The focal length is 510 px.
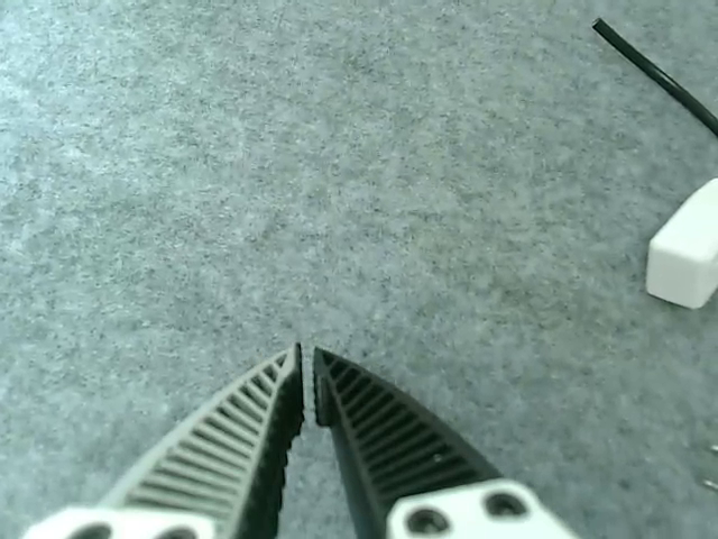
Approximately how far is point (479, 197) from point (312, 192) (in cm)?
6.6

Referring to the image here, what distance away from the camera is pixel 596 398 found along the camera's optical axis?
0.179 m

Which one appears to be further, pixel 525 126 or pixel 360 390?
pixel 525 126

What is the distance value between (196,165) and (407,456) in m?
0.147

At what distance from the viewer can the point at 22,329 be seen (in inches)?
6.93

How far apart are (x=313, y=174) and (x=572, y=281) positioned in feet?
0.349

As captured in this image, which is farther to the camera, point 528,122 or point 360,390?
point 528,122

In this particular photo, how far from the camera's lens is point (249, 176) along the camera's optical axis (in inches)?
7.83

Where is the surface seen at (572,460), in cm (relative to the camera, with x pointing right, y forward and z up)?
(7.5, 17.2, -6.6)

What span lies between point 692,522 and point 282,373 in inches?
6.05

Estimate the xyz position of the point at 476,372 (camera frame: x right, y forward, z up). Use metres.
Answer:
(0.045, 0.179, -0.037)

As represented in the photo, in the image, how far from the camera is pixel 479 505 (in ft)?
0.250

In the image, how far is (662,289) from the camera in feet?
0.605

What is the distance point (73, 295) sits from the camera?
0.594ft

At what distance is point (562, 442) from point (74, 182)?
0.199 m

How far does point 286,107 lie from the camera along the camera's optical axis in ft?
0.679

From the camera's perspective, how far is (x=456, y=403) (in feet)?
0.575

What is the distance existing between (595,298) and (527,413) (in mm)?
51

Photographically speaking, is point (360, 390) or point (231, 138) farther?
point (231, 138)

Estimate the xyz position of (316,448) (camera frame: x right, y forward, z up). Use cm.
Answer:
(-0.9, 15.0, -5.4)

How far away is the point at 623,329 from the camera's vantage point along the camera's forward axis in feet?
0.611
